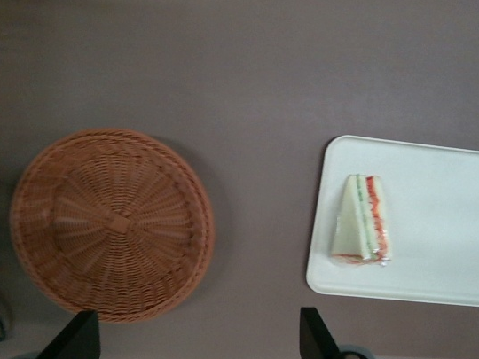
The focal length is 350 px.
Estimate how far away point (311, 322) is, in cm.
13.3
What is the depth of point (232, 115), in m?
0.532
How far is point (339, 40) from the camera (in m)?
0.518
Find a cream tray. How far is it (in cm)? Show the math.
Position in the image: (456, 245)
Edges: (412, 301), (430, 146)
Span in pixels = √((430 - 412)² + (301 - 146)²) = 156 px
Actual span ≈ 26.8 cm
Depth = focal length · actual span / span in pixels = 350 · 26.8 / 156 = 60.1 cm
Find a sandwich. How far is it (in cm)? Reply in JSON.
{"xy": [365, 221], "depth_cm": 50.6}
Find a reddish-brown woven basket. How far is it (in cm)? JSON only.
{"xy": [112, 224], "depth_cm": 54.1}
